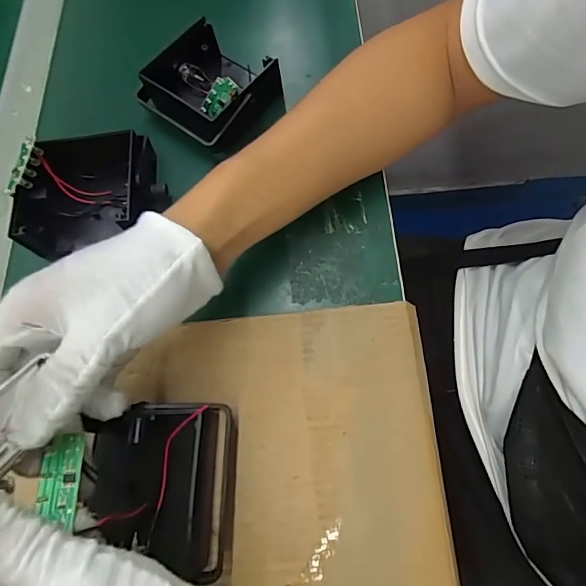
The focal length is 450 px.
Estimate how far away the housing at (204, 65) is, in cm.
38.1
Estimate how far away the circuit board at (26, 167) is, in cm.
33.0
